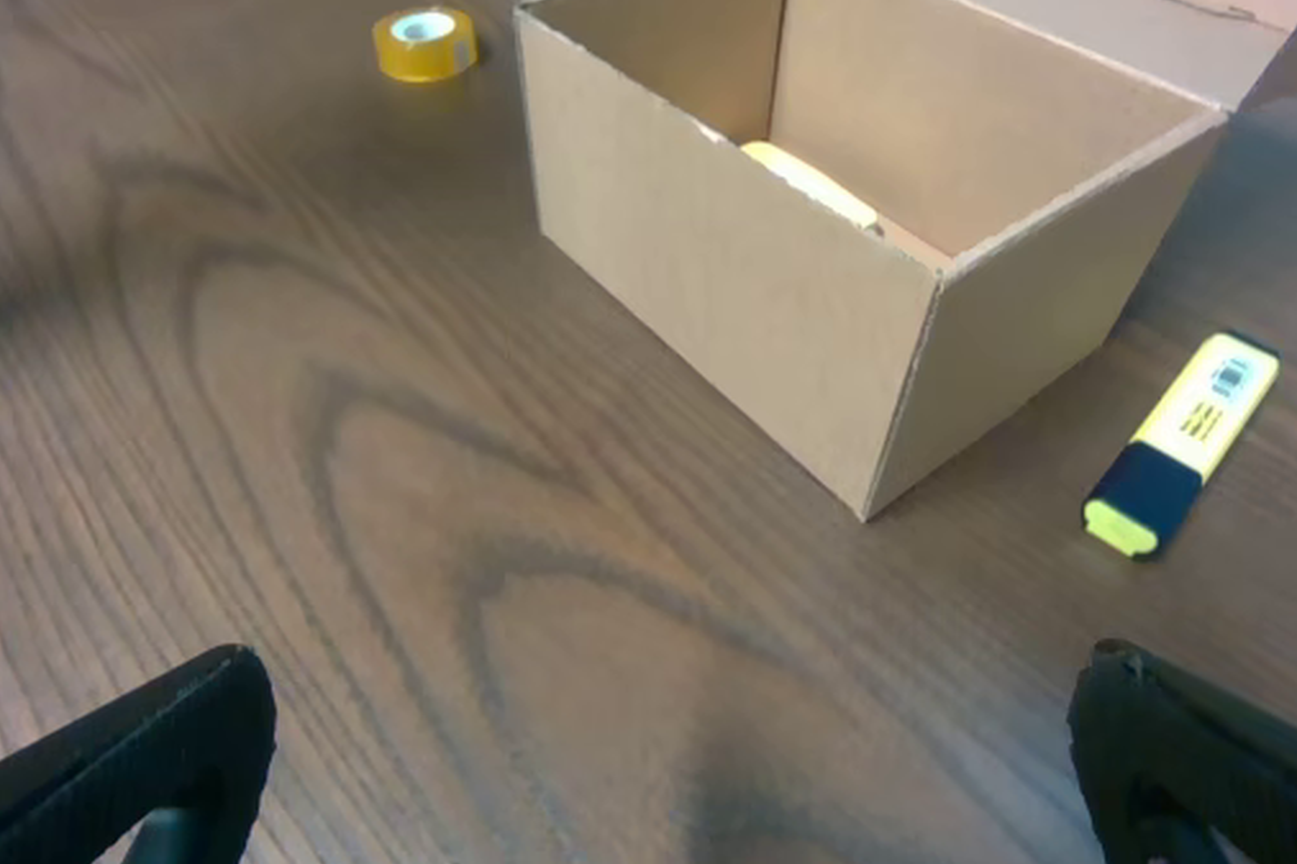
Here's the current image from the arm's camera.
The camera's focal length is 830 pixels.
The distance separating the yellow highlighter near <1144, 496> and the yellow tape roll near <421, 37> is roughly 41 centimetres.
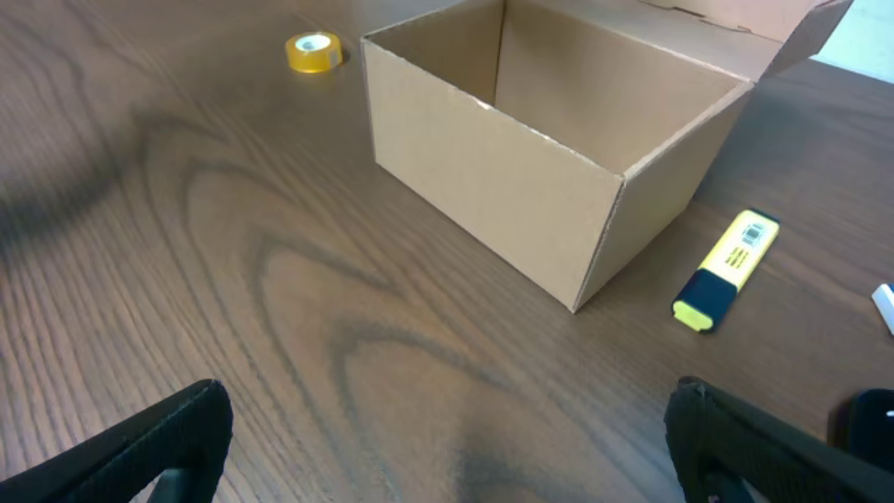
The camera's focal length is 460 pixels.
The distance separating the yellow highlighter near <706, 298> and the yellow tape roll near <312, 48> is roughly 41 centimetres.
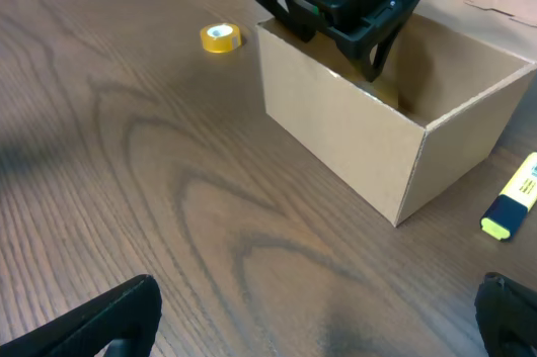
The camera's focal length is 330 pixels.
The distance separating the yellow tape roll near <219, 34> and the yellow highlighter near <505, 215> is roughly 41 centimetres.
